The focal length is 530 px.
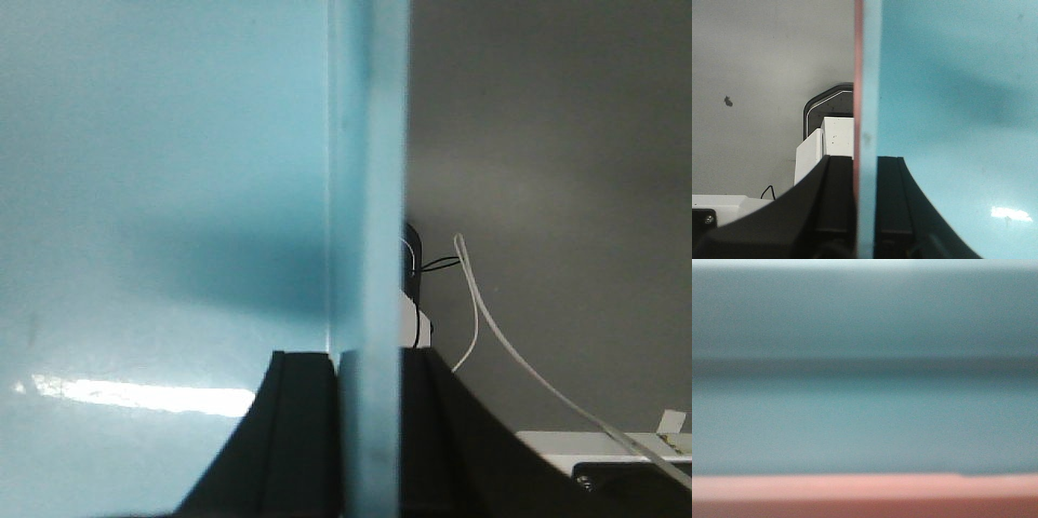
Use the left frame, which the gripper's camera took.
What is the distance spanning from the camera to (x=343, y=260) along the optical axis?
0.457 feet

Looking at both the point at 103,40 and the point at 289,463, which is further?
the point at 103,40

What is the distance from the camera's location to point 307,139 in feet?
0.53

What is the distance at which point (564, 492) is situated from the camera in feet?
0.21

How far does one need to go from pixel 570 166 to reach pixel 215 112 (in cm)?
105.5

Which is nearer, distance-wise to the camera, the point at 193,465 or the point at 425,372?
the point at 425,372

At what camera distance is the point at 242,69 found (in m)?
0.16

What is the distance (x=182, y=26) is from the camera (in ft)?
0.51

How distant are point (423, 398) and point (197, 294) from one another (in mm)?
86

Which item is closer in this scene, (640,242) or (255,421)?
(255,421)

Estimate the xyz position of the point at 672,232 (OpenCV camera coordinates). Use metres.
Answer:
(0.732, -0.020, 1.192)

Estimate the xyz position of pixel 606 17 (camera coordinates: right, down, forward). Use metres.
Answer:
(0.553, -0.476, 1.125)

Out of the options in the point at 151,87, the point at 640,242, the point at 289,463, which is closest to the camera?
the point at 289,463

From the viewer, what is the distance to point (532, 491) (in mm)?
66

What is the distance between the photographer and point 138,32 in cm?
15.4

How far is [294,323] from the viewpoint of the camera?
0.534 ft

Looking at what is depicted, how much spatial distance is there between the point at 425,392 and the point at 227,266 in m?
0.08

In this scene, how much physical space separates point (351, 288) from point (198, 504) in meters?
0.06

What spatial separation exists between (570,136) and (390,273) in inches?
43.71

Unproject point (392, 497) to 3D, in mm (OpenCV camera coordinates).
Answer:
(7, 36, 74)

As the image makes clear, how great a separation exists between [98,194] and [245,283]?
0.159 ft

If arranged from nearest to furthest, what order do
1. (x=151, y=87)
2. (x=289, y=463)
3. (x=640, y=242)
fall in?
(x=289, y=463), (x=151, y=87), (x=640, y=242)

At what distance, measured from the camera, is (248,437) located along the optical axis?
81mm
